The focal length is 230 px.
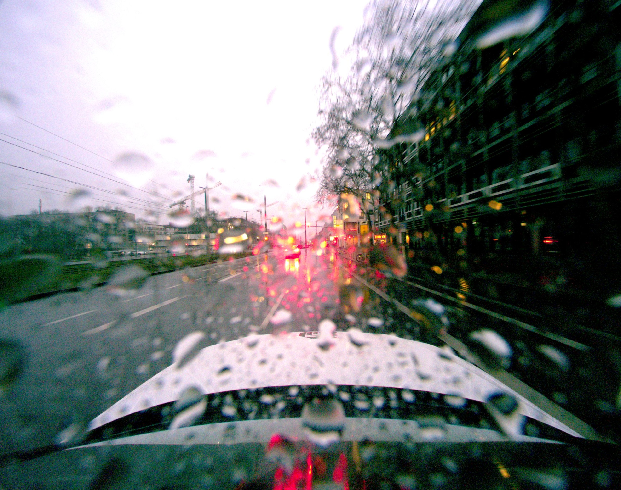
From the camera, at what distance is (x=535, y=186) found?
49.1 feet

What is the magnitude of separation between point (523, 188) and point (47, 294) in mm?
24667

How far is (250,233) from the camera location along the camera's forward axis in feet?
165

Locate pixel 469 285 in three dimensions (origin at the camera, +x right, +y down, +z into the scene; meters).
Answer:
(5.46, 1.45, 8.18)

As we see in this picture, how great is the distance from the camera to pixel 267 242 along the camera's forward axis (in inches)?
2008

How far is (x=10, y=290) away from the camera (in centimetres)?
847

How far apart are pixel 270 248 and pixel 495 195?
41.4m

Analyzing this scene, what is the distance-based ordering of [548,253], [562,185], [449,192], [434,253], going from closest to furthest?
[562,185] → [548,253] → [434,253] → [449,192]

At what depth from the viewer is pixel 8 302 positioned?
6.53 metres

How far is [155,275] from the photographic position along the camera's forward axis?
486 inches

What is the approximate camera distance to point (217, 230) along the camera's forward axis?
2564 cm

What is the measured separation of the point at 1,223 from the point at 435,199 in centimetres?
3866

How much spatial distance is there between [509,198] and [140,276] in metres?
23.9

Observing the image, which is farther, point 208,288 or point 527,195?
point 527,195

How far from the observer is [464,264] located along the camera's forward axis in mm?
12570

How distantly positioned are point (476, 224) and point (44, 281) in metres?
34.5

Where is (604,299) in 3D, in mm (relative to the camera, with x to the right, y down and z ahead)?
(6832, 1294, 5481)

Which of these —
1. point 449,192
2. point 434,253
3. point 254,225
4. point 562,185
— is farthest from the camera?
point 254,225

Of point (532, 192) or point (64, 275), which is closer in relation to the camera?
point (64, 275)

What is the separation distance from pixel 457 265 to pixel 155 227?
18.8 meters

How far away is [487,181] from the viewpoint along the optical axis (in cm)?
1749

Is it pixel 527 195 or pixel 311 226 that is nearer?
pixel 527 195

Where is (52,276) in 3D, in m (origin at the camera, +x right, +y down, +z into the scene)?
(-14.22, 1.74, 12.61)
